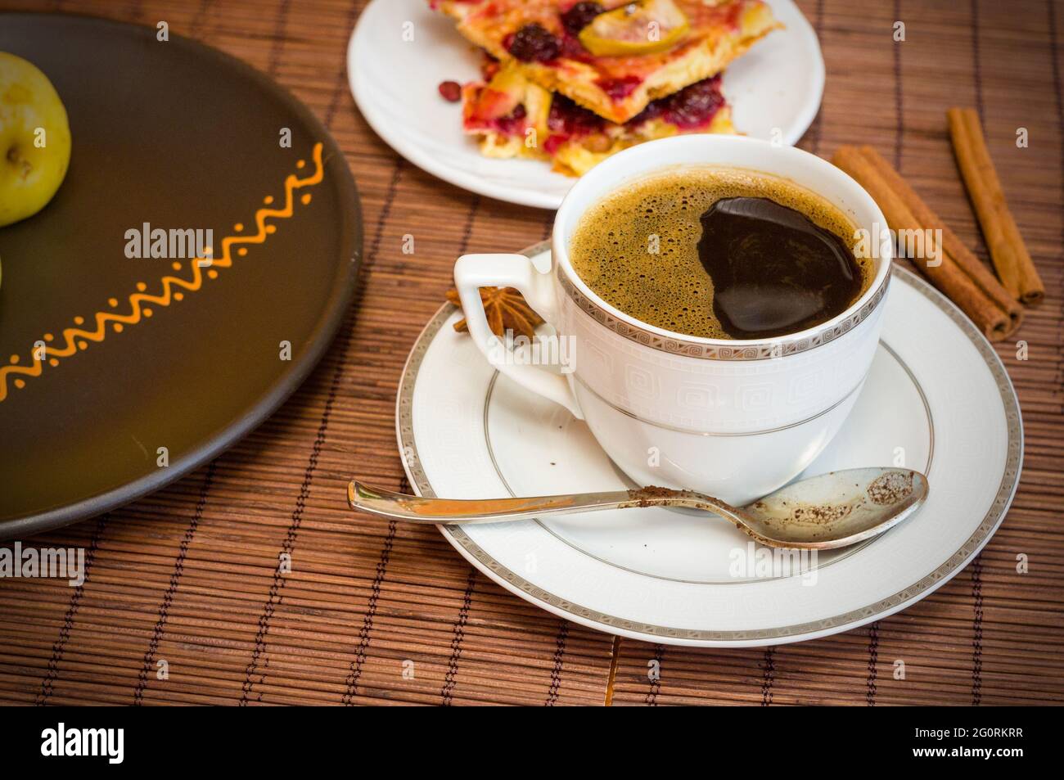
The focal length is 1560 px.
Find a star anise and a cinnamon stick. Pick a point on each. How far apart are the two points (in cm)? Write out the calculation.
Star anise: at (502, 312), depth ≈ 40.9 cm
Cinnamon stick: at (993, 208), depth ≈ 43.8 cm
Offset across the image ≈ 14.1 cm
Depth offset = 43.8 - 40.9 = 2.9 cm
Total distance = sqrt(offset across the image^2 + depth offset^2) = sqrt(14.1^2 + 2.9^2) = 14.4 cm
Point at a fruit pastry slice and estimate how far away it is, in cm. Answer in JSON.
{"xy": [574, 126], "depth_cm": 47.6}
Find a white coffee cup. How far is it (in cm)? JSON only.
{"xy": [681, 375], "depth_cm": 32.6}
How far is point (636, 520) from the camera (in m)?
0.356
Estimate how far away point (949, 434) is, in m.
0.362
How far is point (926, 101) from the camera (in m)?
0.482
